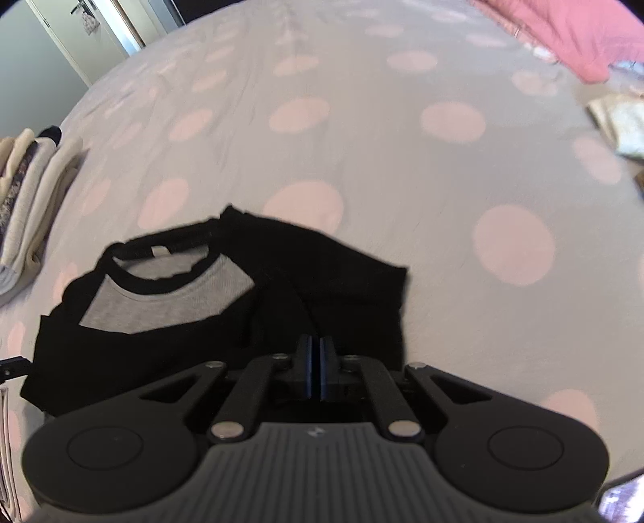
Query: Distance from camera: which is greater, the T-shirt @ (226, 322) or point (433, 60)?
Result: Point (433, 60) lies farther out.
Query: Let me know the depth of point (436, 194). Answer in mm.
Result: 227 millimetres.
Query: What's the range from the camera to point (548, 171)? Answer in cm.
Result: Point (548, 171) sits about 21.0 centimetres away.
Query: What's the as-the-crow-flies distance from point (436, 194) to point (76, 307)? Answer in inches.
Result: Approximately 15.2 inches.
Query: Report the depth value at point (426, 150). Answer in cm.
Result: I'd estimate 25.0 centimetres.
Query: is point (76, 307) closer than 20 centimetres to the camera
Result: No.
